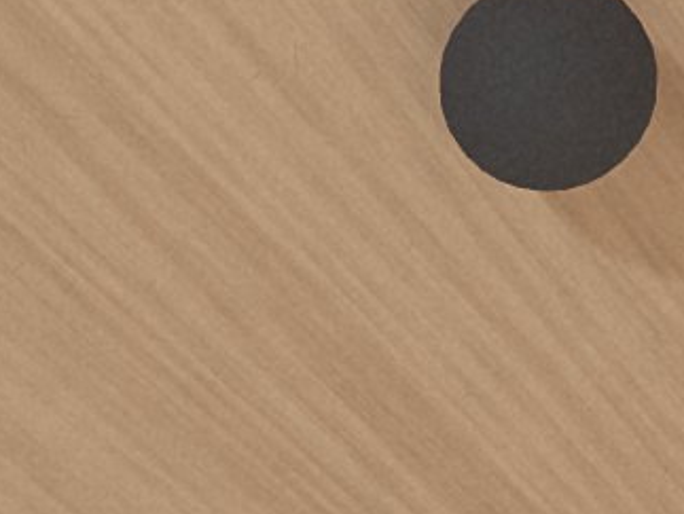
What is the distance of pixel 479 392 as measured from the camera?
0.846 feet

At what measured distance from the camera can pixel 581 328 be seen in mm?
245

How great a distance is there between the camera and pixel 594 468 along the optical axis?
0.885 feet

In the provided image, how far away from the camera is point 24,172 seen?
0.760 feet

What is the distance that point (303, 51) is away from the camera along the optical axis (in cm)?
21.1

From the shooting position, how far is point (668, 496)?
0.27 meters

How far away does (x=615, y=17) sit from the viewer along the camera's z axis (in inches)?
6.73

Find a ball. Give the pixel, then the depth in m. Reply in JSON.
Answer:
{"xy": [547, 81], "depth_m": 0.167}

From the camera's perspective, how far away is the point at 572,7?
6.67 inches

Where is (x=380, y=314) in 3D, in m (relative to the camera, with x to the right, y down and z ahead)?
(0.010, 0.014, 0.246)

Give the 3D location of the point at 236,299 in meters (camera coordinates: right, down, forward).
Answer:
(-0.026, 0.010, 0.247)
